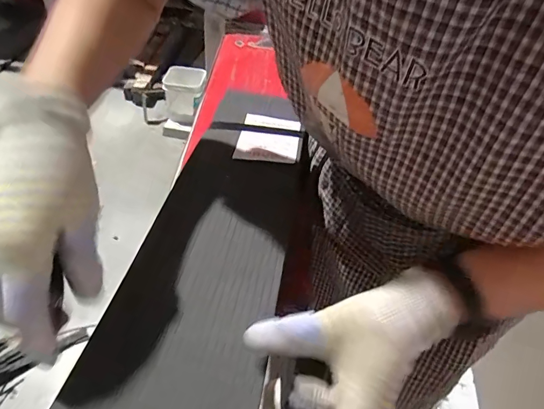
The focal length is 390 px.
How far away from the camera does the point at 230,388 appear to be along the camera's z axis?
26.5cm

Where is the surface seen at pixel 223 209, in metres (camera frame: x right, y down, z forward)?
(-0.050, 0.005, 0.401)

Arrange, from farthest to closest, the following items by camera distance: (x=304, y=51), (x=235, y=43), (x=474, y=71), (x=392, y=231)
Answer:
1. (x=235, y=43)
2. (x=392, y=231)
3. (x=304, y=51)
4. (x=474, y=71)

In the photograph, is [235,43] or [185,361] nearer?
[185,361]

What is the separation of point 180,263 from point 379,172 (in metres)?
0.187

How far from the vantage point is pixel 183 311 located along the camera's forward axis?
1.010 feet

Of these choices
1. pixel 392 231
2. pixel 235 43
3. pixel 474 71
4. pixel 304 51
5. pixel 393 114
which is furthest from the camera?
pixel 235 43

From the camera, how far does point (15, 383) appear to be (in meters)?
1.150

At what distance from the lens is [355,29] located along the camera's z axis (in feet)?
0.704

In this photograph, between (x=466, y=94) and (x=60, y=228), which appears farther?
(x=60, y=228)

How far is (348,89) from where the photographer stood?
24.5cm

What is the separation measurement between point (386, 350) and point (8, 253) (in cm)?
23.6

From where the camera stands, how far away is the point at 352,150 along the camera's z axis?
0.953ft

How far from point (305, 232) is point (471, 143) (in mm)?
360

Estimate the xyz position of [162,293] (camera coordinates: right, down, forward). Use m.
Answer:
(-0.090, 0.073, 0.321)

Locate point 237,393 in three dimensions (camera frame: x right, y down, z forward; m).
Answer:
(-0.023, 0.127, 0.262)

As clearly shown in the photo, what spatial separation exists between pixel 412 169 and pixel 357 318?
0.356 ft

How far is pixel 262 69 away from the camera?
81.7cm

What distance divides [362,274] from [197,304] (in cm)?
25.5

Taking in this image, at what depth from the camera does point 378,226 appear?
1.427ft

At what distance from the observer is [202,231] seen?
0.377 meters

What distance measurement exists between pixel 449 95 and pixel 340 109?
0.235 ft

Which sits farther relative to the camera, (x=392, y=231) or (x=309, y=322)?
(x=392, y=231)
